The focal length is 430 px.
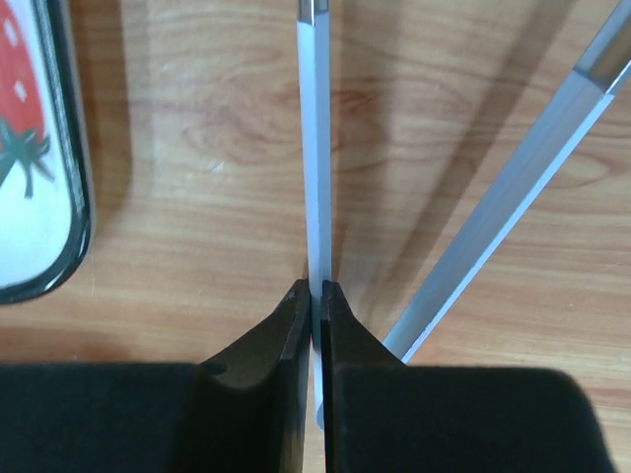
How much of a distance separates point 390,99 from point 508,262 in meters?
0.07

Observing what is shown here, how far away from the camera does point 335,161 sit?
128mm

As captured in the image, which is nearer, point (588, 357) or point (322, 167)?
point (322, 167)

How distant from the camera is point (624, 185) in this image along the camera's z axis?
0.428 feet

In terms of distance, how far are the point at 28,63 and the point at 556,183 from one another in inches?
5.97

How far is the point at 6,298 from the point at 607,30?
189mm

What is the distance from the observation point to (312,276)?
140 mm

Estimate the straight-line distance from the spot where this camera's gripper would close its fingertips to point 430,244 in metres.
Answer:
0.04

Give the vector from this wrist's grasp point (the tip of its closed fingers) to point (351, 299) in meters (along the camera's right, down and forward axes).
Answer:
(0.012, 0.005, 0.009)

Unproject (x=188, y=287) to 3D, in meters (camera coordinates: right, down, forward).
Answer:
(-0.046, 0.018, 0.157)

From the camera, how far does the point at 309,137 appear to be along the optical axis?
4.76 inches

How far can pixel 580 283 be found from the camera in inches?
6.00

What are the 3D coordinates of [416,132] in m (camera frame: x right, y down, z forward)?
(0.030, -0.031, 0.123)

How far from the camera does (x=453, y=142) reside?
0.408 feet

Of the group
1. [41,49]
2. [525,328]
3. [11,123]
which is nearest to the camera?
[41,49]

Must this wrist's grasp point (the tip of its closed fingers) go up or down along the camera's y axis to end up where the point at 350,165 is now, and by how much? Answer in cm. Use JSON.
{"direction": "up", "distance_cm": 4.0}

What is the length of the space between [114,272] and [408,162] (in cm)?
10.9

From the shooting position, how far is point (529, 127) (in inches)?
4.77

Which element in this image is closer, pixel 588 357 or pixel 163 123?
pixel 163 123

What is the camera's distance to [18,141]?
122mm

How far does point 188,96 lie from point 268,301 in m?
0.08

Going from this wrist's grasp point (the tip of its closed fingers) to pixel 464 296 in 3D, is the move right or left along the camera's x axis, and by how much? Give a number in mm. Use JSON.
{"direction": "right", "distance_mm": 55}

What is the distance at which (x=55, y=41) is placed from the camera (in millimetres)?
97

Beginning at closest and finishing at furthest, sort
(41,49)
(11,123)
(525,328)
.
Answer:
(41,49) → (11,123) → (525,328)

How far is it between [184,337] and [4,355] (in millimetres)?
76

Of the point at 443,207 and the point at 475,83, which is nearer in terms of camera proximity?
the point at 475,83

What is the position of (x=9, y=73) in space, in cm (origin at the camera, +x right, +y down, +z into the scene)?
(-7.8, -4.2, 11.1)
